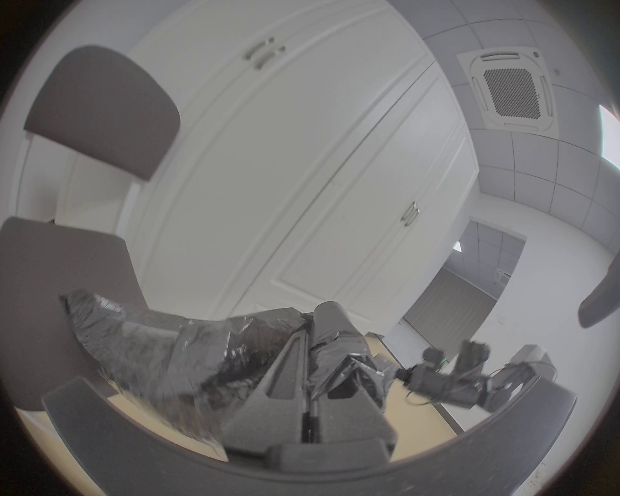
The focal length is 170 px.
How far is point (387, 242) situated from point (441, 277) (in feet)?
21.531

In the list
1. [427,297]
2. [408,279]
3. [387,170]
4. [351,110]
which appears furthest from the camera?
[427,297]

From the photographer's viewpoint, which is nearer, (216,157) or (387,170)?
(216,157)

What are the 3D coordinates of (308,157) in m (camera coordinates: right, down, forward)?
(0.000, -0.264, 0.447)

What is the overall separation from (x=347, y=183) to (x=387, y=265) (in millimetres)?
454

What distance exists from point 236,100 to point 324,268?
60.0 centimetres

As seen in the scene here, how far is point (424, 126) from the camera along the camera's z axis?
0.517m

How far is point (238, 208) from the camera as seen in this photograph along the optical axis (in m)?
0.440

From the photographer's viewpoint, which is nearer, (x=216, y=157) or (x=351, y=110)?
(x=216, y=157)

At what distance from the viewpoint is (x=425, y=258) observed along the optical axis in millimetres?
859

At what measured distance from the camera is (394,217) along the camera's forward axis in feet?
2.122

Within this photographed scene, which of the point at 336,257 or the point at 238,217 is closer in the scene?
the point at 238,217

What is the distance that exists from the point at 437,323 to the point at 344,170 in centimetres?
674.4

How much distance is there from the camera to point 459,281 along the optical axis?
4.802 metres

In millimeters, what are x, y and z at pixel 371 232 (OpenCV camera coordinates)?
(245, -65, 634)

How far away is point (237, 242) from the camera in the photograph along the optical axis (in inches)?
18.78

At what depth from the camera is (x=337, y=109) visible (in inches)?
16.11

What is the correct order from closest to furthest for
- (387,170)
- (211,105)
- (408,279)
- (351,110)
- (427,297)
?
(211,105)
(351,110)
(387,170)
(408,279)
(427,297)

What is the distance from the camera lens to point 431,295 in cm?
521.7

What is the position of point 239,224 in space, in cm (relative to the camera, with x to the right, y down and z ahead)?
(-20.0, -6.9, 45.8)

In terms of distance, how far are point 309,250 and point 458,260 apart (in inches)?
237.71

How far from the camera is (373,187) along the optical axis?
0.558m

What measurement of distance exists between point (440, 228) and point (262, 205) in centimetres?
95.8
